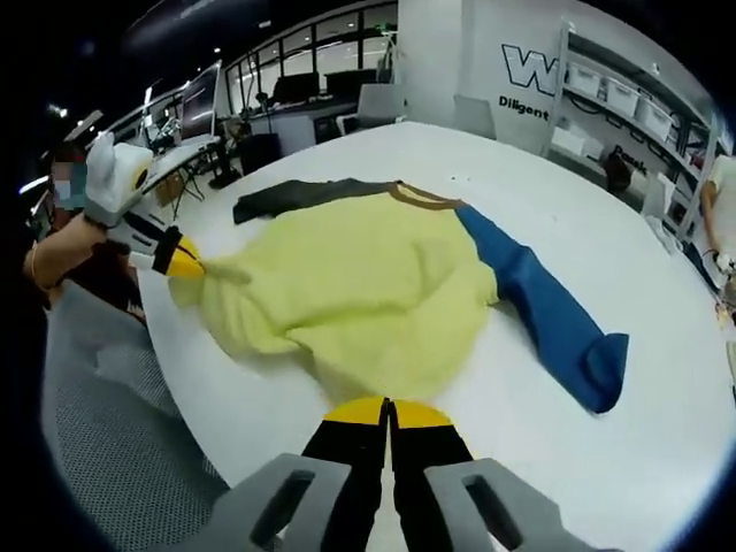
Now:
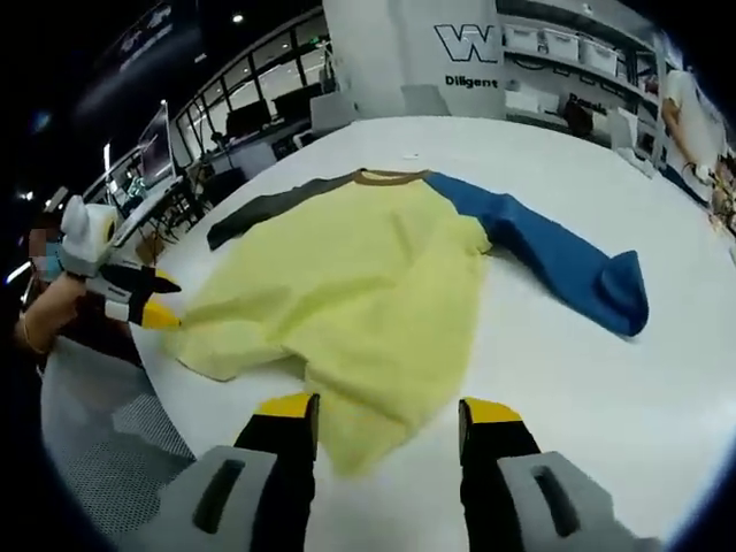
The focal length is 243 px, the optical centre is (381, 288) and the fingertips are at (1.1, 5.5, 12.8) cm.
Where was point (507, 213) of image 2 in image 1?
[522, 268]
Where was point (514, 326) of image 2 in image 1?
[497, 379]
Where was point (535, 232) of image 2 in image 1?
[542, 294]
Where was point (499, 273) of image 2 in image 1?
[499, 327]
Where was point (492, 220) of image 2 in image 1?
[506, 273]
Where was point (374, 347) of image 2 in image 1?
[374, 369]
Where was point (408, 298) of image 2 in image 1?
[414, 331]
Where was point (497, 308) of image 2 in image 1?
[487, 360]
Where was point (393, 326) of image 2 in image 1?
[395, 354]
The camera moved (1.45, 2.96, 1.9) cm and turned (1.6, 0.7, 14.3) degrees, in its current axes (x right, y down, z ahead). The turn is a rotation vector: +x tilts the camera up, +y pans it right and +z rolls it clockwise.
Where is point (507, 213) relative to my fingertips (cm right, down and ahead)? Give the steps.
Match in image 1: (522, 268)
Lens distortion: too large to triangulate
Depth ≈ 25.6 cm
Right of the camera ≈ 15.3 cm
Down from the camera ≈ -9.1 cm
From the fingertips = (right, down, depth) - fingertips = (15.3, -9.1, 25.6) - (1.1, 5.5, 12.8) = (14.2, -14.6, 12.8) cm
Between the fingers? no
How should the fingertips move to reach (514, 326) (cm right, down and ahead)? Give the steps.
Match in image 1: (497, 379)
Lens distortion: too large to triangulate
Depth ≈ 16.9 cm
Right of the camera ≈ 10.5 cm
Down from the camera ≈ 3.0 cm
From the fingertips = (right, down, depth) - fingertips = (10.5, 3.0, 16.9) - (1.1, 5.5, 12.8) = (9.4, -2.5, 4.1) cm
Between the fingers? no
